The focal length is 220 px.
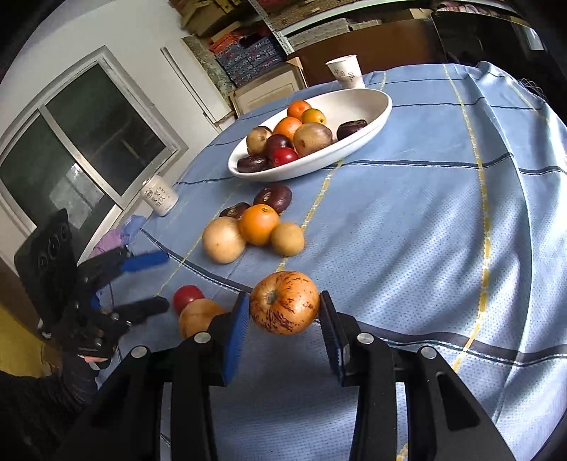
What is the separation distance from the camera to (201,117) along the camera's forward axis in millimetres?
1349

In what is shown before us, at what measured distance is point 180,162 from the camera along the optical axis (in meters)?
1.325

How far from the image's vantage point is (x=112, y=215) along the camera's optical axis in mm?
1070

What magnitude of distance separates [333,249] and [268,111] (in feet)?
1.922

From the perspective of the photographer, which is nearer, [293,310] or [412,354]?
[412,354]

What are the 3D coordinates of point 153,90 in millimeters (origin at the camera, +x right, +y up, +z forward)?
(-901, 1041, 1020)

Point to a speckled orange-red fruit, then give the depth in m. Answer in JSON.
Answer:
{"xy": [284, 302], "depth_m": 0.108}

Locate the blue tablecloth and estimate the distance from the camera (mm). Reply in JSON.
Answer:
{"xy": [425, 212], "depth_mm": 142}

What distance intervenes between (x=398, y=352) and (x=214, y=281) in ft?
0.611

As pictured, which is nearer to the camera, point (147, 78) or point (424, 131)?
point (424, 131)

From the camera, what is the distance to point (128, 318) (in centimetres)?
13.8

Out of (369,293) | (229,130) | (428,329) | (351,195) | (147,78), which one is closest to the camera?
(428,329)

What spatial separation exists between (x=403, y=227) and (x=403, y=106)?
24.2 centimetres

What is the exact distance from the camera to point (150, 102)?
1041 mm

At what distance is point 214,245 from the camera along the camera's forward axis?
0.199 metres

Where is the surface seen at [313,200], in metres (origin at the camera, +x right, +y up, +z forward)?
(0.028, 0.041, 0.216)

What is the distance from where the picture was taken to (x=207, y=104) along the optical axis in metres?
1.342

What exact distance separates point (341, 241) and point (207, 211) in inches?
9.36

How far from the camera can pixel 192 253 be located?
27.3cm
